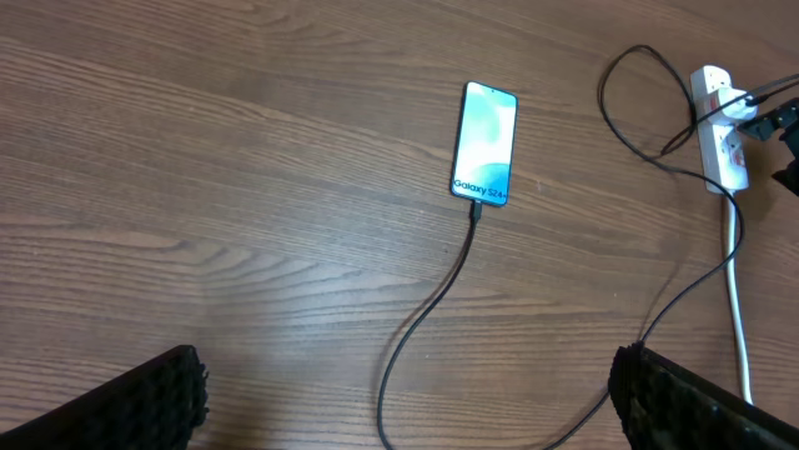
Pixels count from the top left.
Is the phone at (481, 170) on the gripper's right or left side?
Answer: right
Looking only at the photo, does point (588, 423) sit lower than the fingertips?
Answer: yes
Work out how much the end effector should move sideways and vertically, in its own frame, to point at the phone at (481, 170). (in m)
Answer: right: 0.099, down: 0.088
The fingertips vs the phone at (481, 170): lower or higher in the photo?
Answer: lower
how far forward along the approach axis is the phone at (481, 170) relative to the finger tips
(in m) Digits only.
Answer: 0.410
